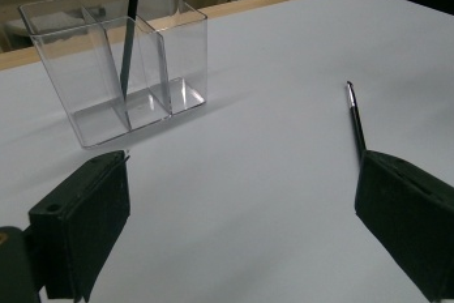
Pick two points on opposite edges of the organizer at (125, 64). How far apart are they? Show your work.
Actual size: about 12.3 cm
Edge pixels: (51, 78), (205, 20)
Size in the image = sqrt((205 - 51)^2 + (78 - 20)^2) = 165 px
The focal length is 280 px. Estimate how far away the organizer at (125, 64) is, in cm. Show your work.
Distance = focal length * actual size / size in the image = 280 * 12.3 / 165 = 20.9 cm
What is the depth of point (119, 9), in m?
0.242
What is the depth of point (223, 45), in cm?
38.2
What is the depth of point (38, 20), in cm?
20.8
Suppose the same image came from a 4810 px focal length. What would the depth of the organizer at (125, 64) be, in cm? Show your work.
Distance = focal length * actual size / size in the image = 4810 * 12.3 / 165 = 358.6 cm
